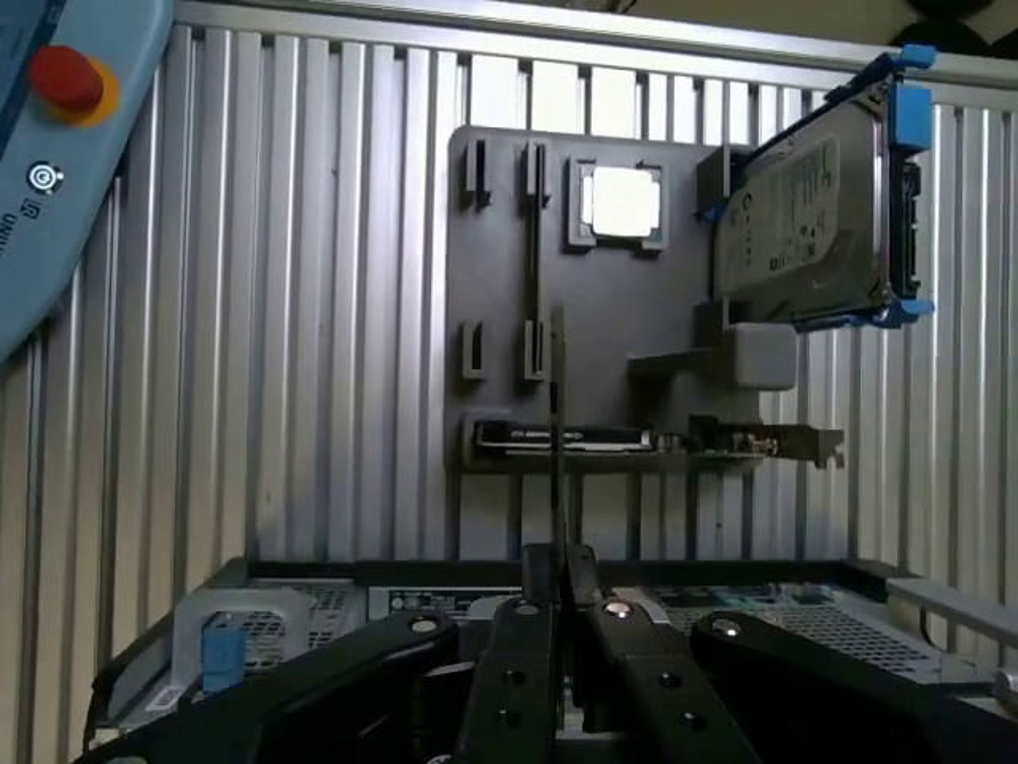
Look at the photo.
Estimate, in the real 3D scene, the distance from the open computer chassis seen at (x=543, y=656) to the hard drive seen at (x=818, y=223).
28.4 centimeters
